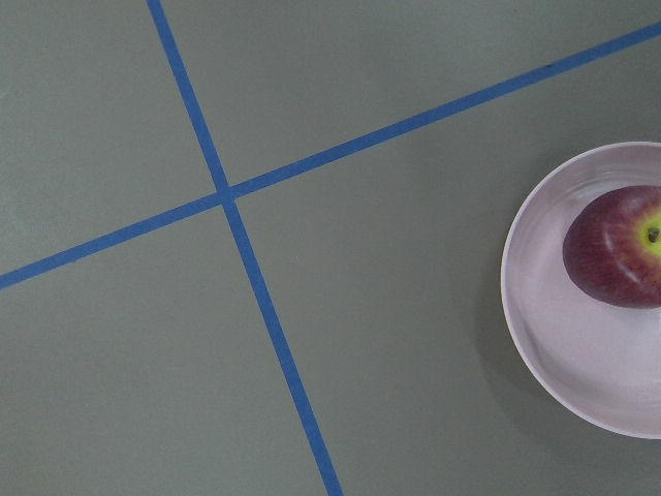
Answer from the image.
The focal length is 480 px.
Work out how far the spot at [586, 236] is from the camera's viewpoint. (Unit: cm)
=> About 29.8 centimetres.
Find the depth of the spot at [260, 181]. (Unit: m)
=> About 0.360 metres.
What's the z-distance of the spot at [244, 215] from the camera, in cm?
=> About 35.8 centimetres.
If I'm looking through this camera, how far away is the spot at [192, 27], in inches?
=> About 14.7 inches.
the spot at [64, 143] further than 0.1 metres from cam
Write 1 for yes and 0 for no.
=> 1
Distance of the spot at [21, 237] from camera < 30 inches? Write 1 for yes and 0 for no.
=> 1
